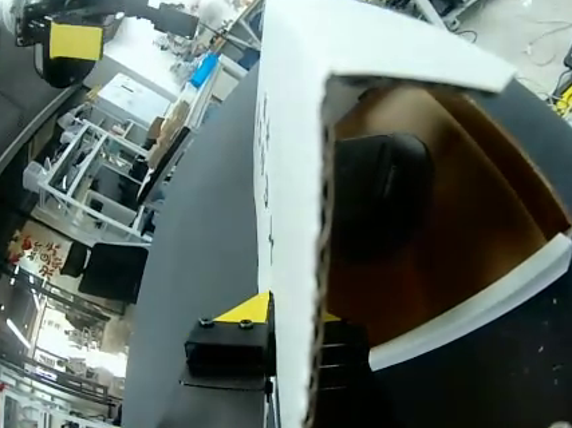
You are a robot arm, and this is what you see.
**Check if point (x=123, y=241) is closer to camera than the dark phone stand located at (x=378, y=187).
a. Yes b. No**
b

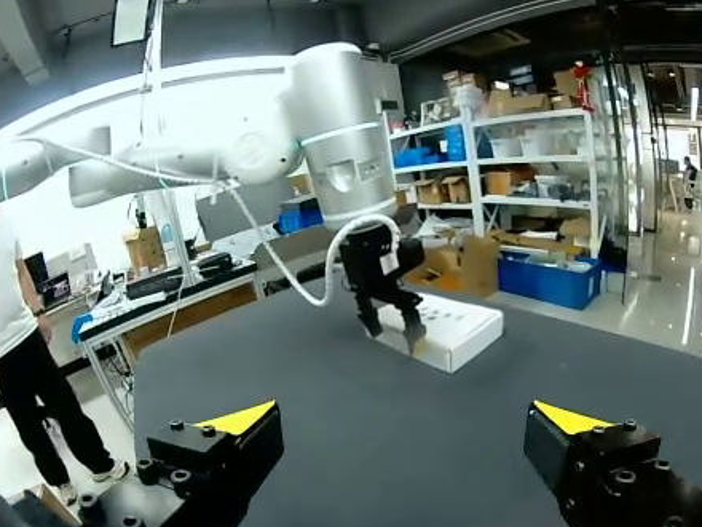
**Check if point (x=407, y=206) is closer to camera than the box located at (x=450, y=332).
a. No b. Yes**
a

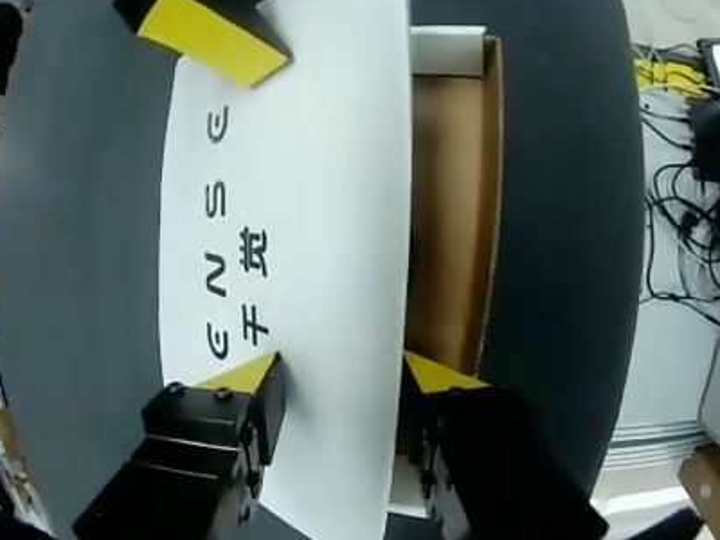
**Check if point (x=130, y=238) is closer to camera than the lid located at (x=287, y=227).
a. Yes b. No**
b

